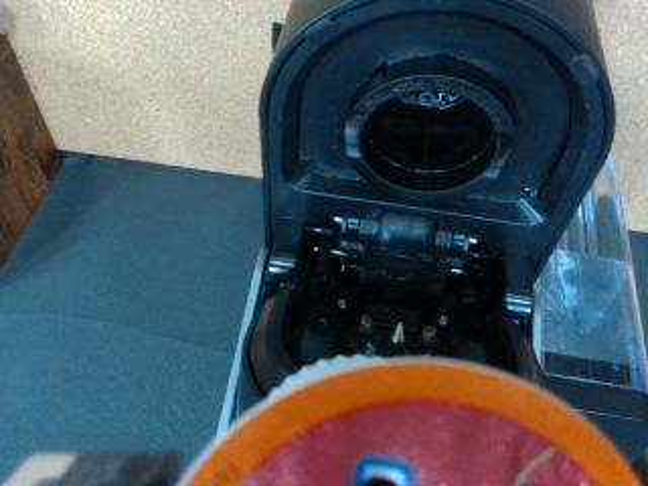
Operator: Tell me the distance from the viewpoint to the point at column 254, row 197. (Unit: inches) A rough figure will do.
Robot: 25 in
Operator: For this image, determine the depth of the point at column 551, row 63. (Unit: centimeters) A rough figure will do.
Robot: 19 cm
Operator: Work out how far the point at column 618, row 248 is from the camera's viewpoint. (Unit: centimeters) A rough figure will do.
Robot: 35 cm
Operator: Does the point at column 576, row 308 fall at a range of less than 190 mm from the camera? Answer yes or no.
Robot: no
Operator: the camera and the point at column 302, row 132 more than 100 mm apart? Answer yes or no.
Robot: yes
